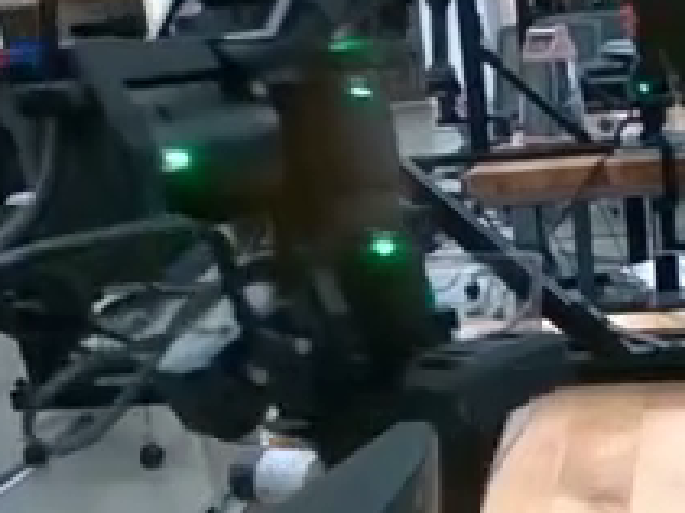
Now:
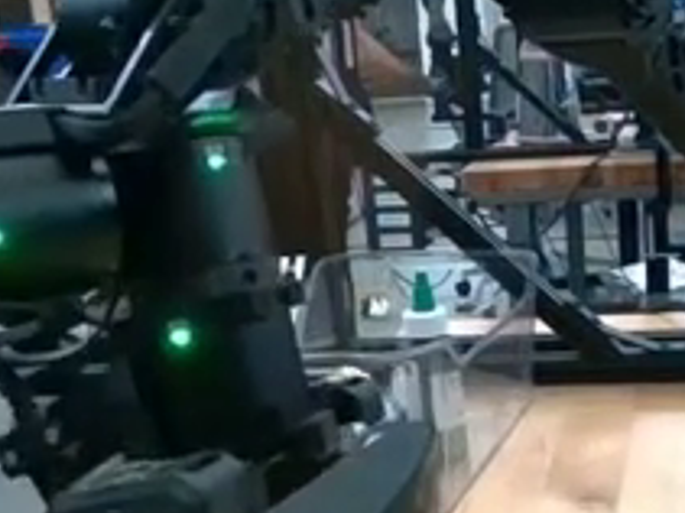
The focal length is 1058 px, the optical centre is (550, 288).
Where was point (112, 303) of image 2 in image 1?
moved
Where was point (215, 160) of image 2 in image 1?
moved
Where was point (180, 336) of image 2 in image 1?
moved
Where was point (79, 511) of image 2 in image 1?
moved
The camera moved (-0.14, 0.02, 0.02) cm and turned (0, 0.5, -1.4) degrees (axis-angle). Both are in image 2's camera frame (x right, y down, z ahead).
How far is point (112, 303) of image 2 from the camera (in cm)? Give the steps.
In image 1: it moved, so can't triangulate
Depth by eye ~ 36.5 cm
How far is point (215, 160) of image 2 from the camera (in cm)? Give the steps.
In image 1: it moved, so can't triangulate
Depth by eye ~ 36.4 cm
